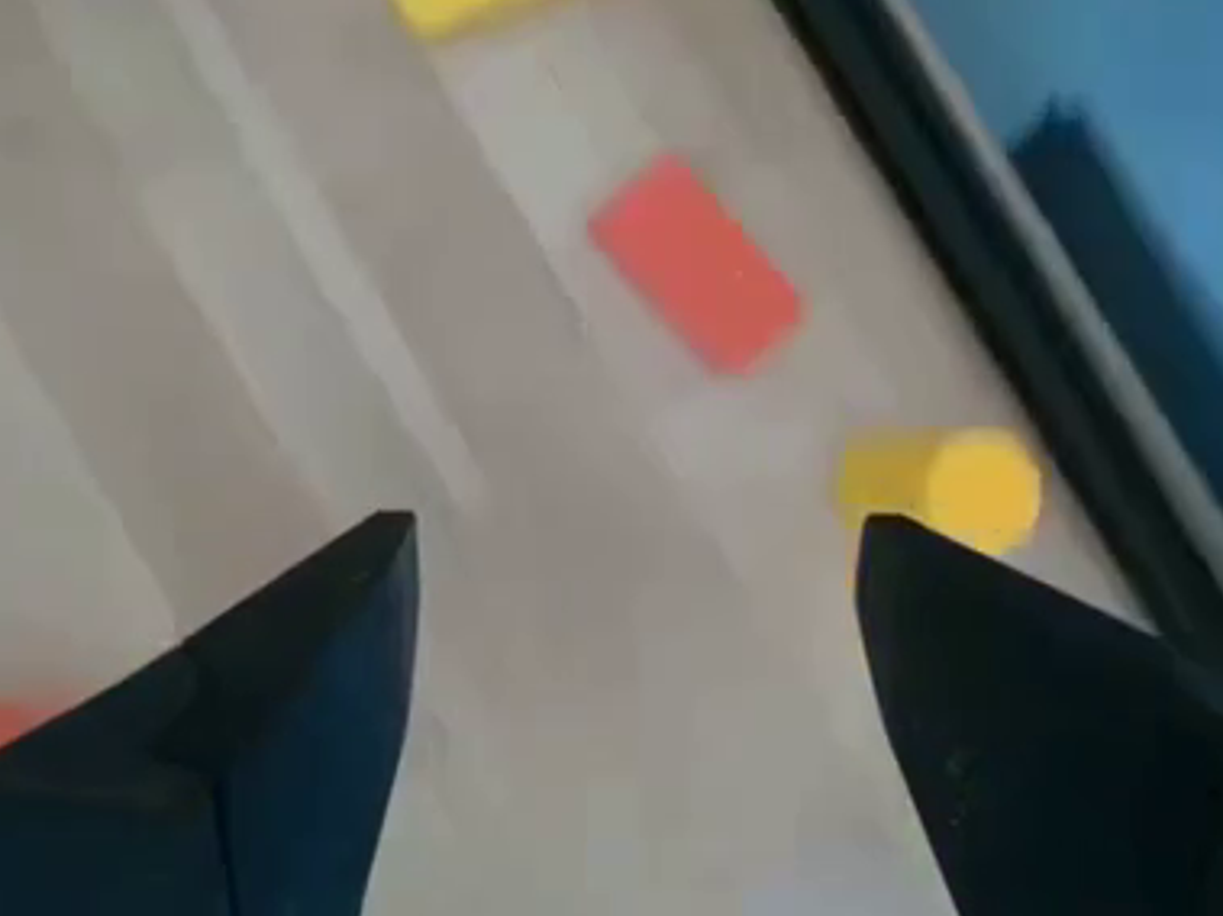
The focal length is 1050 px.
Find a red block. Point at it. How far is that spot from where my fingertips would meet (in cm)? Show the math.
Where the fingertips would meet: at (632, 564), depth ~ 10.9 cm
Red block: at (698, 266), depth ~ 29.6 cm
Ahead = object depth - fingertip depth = 29.6 - 10.9 = 18.7 cm
Right of the fingertips ~ 3.7 cm
Down from the fingertips ~ -5.2 cm
Distance = sqrt(ahead**2 + right**2 + down**2) = sqrt(18.7**2 + 3.7**2 + (-5.2)**2) = 19.8 cm
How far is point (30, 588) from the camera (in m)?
0.29
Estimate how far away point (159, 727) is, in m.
0.06
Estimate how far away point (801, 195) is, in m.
0.31
